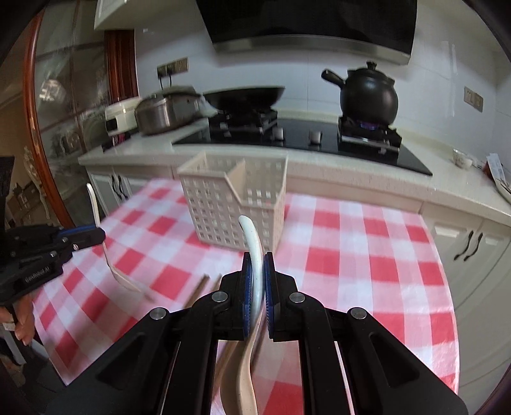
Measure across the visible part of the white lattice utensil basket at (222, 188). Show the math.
Actual size ≈ 15.3 cm
Opposite edges: (227, 246), (233, 156)
Apparent size = √((233 - 227)² + (246 - 156)²) = 90 px
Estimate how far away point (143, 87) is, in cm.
101.9
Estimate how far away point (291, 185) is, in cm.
46.9
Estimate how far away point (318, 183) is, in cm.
43.7
